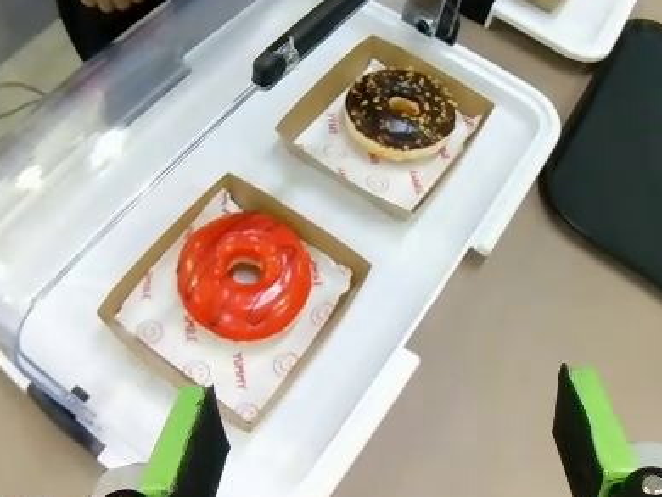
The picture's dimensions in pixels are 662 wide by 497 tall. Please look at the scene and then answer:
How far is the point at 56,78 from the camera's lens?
1689mm

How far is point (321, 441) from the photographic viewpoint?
39.0cm

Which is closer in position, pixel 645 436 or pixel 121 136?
pixel 121 136

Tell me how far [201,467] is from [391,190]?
38.6 centimetres

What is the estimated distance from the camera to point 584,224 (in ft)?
1.634

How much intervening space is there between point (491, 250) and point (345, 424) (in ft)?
0.561

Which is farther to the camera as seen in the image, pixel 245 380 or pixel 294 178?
pixel 294 178

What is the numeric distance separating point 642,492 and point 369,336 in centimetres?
34.7

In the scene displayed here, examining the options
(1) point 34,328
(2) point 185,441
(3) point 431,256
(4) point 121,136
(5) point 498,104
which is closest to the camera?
(2) point 185,441

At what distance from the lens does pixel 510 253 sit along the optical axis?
479 mm

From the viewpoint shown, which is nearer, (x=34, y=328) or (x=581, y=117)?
(x=34, y=328)

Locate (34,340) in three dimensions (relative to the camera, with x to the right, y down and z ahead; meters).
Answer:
(-0.212, 0.068, 0.404)

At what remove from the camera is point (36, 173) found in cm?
27.0

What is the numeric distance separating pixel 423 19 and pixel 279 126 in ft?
0.563

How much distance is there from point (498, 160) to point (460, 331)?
159 mm

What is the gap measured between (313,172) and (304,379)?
17.0 cm

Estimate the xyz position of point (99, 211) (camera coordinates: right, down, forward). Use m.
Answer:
(-0.101, -0.015, 0.254)

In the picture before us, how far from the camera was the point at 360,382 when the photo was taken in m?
0.411

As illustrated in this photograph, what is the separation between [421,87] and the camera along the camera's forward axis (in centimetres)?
50.3

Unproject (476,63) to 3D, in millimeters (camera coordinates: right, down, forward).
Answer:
(135, -171, 542)

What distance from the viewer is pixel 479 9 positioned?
586 millimetres

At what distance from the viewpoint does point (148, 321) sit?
1.372 ft

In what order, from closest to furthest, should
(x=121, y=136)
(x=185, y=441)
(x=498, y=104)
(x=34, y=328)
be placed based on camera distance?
(x=185, y=441) < (x=121, y=136) < (x=34, y=328) < (x=498, y=104)
